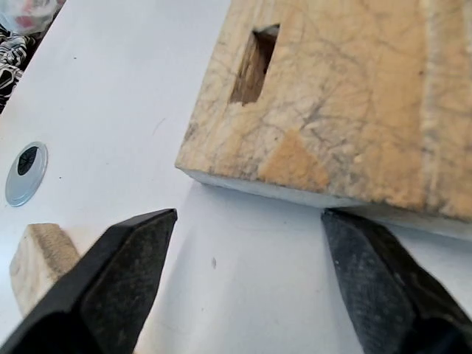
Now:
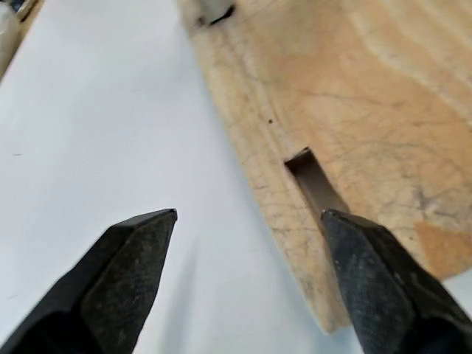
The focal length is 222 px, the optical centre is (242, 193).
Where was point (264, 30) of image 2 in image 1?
out of view
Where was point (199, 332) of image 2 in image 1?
[223, 263]
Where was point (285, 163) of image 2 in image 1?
moved
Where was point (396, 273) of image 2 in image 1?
on the gripper
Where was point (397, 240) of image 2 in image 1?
on the gripper
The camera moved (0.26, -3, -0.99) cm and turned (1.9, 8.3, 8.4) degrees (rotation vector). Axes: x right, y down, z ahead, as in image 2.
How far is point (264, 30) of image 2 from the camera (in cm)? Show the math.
Match in image 1: out of view, so can't triangulate
Estimated depth ≈ 13.0 cm
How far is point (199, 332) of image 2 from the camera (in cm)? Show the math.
Match in image 1: (223, 263)
Lens distortion: small
Without the rotation = (223, 263) rotated by (-1.9, -8.3, -8.4) degrees = (201, 277)
Shift in y = 277 - 332 = -55 px
Pixels from centre = 277 - 193 = 84 px
Depth = (focal length × move down - pixels from centre × move ahead) / shift = (222 × (-3) - 84 × (-0.99)) / (-55) = (-666 - (-83.16)) / (-55) = -582.84 / (-55) = 10.6 cm
